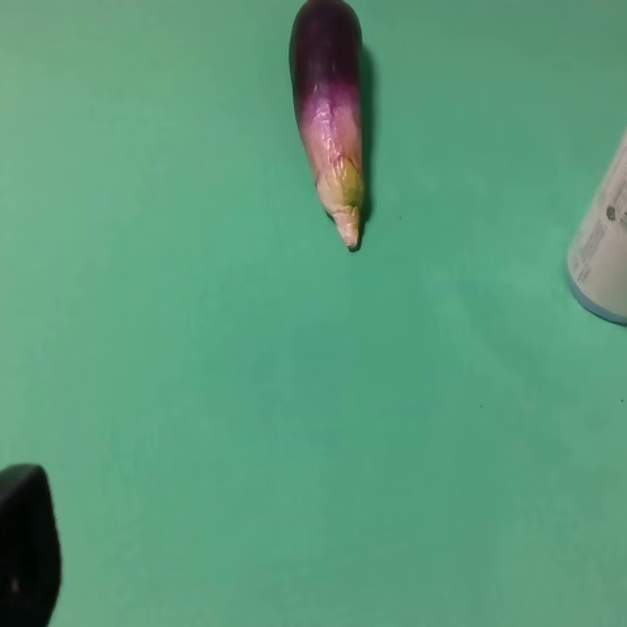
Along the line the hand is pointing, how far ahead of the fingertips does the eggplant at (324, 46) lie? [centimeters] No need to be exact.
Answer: 37cm
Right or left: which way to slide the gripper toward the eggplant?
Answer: left
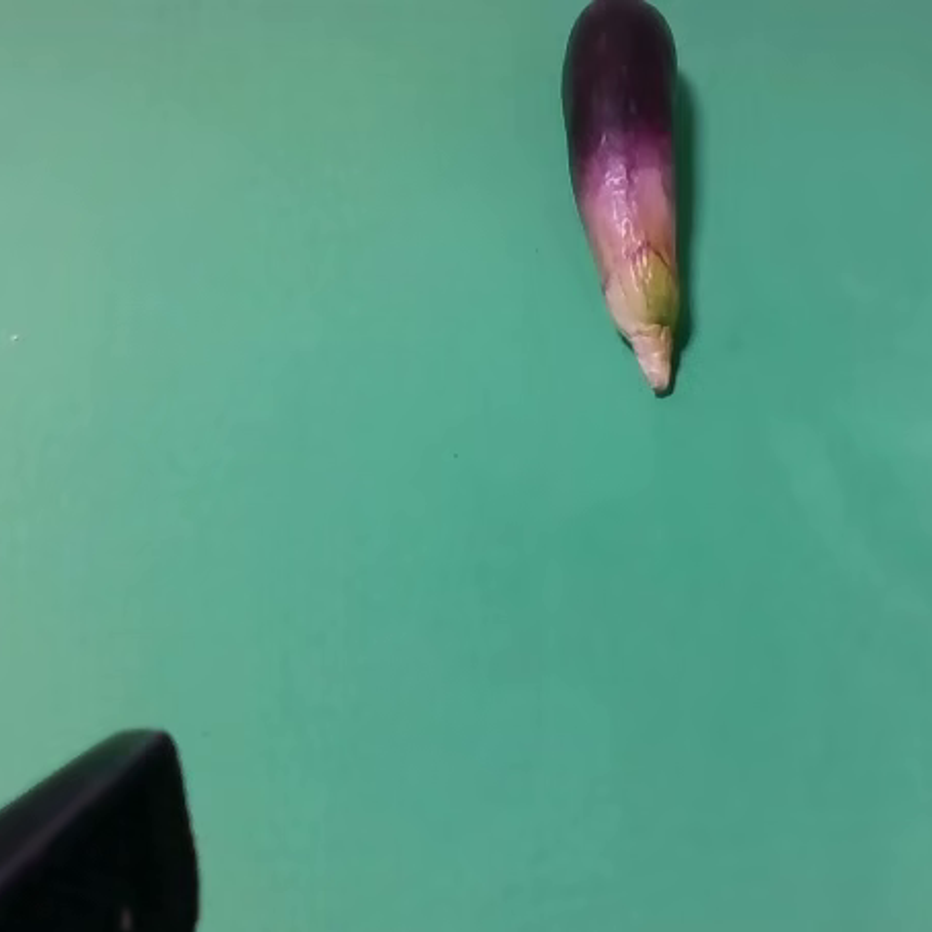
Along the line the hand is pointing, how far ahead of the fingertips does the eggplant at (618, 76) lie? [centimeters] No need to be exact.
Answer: 37cm
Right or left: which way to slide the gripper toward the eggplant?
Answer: left
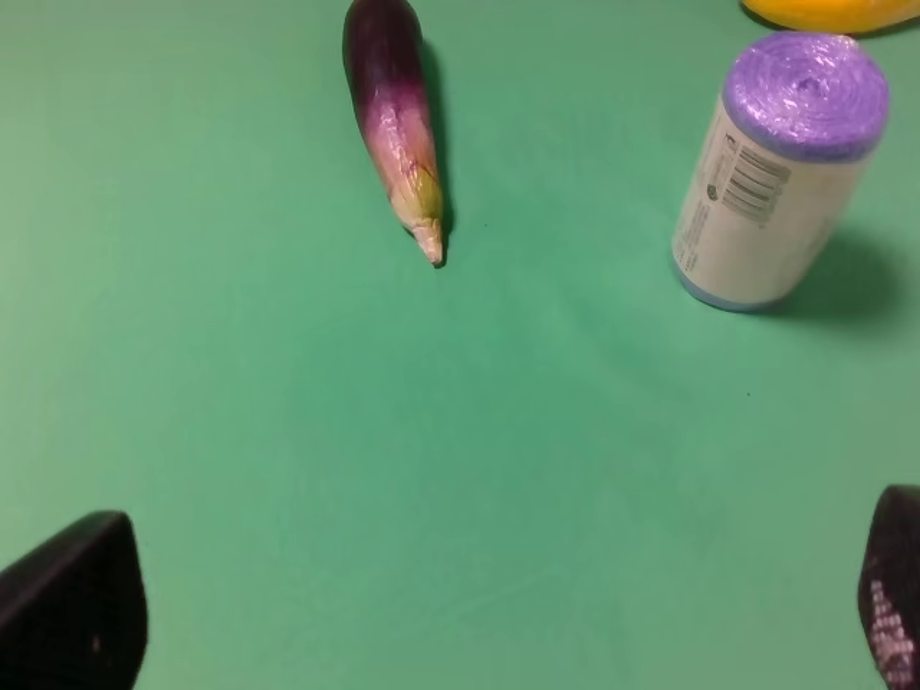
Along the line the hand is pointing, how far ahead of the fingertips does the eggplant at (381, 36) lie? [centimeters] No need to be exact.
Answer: 38cm
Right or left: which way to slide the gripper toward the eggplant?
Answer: left
